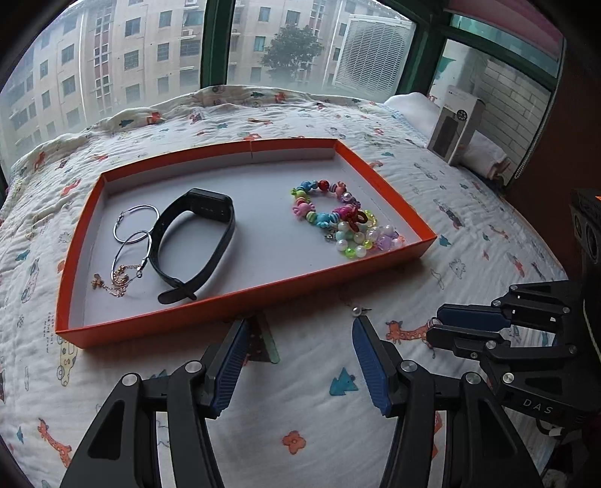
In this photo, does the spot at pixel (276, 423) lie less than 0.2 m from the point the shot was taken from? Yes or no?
yes
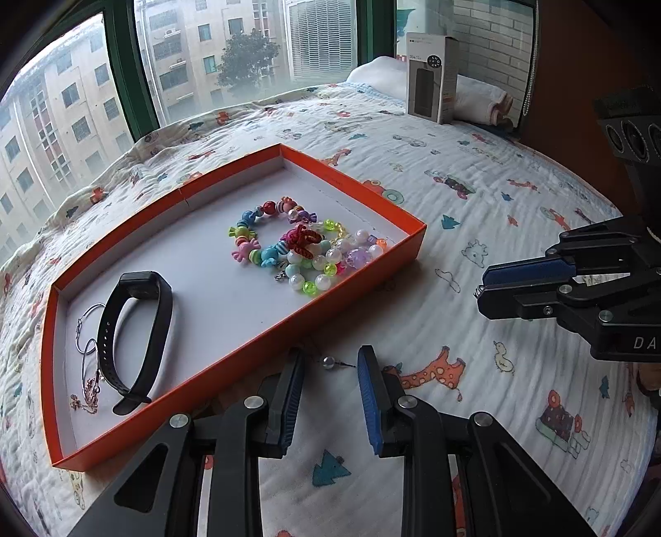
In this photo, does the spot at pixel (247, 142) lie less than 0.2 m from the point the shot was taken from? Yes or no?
no
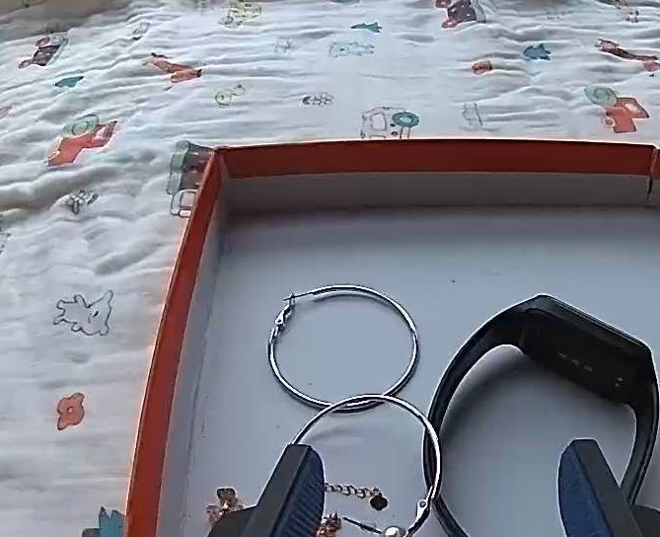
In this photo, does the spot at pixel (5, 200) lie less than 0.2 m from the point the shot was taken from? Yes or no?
no
